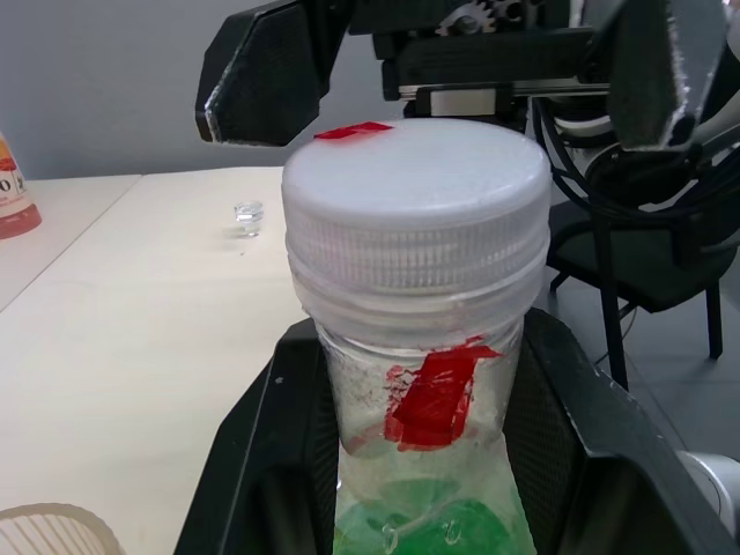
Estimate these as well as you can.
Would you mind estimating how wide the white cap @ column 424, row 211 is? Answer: 3.5 centimeters.
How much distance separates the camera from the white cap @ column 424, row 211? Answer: 5.3 centimeters.
